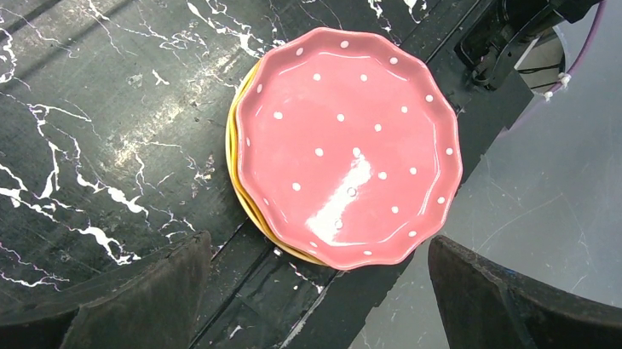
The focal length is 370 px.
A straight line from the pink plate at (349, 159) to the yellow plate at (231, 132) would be 9.8 centimetres long.
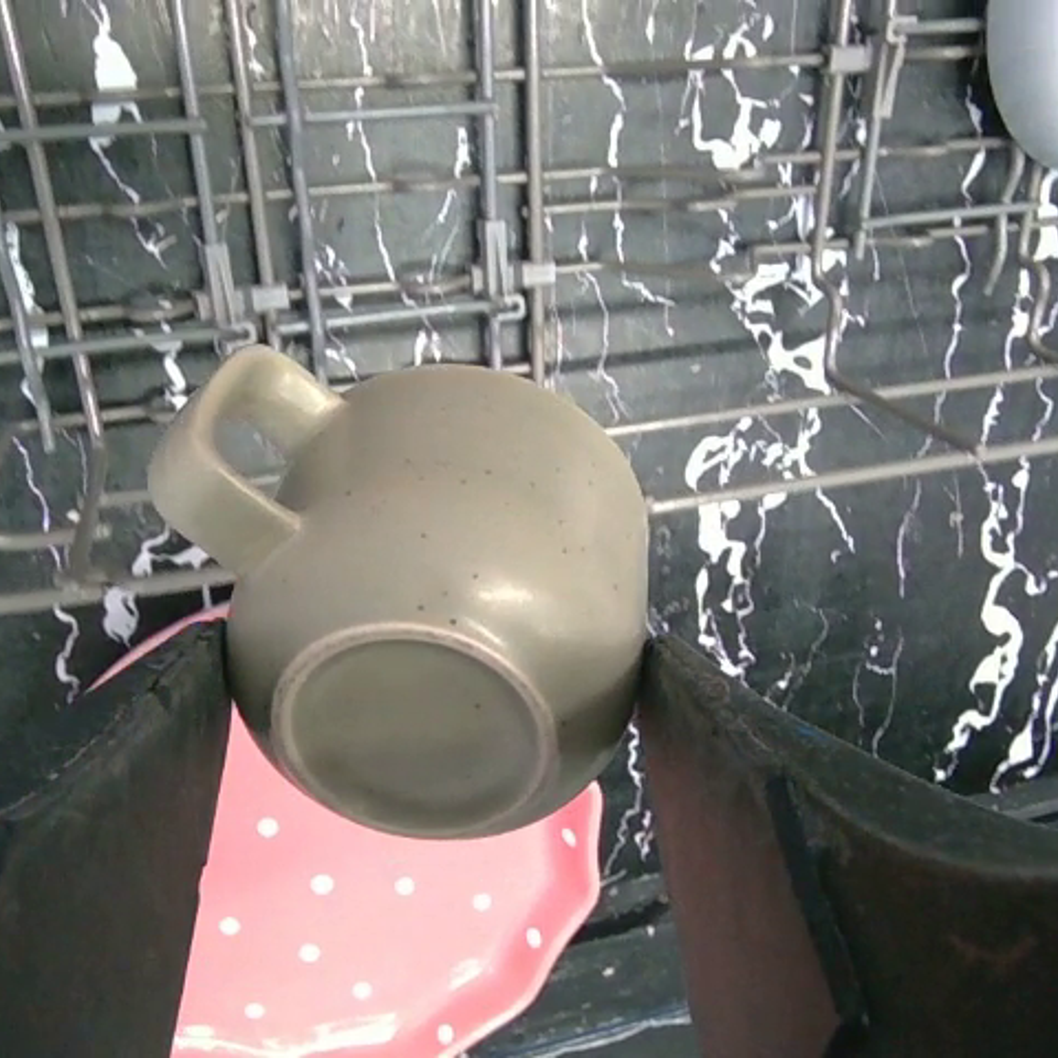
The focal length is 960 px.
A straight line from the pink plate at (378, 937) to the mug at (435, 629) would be 26.7 centimetres long.
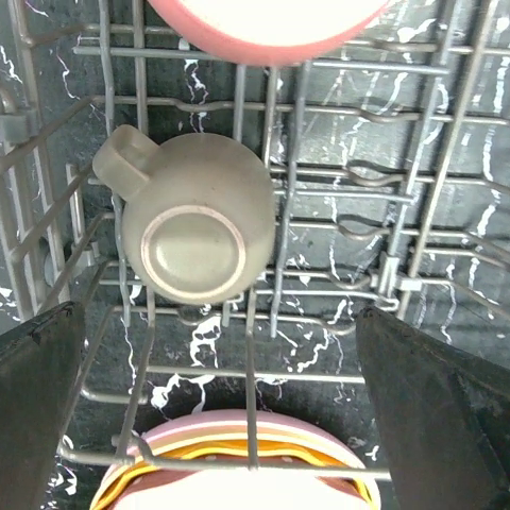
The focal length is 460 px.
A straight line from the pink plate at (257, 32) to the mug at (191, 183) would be 8.1 centimetres long.
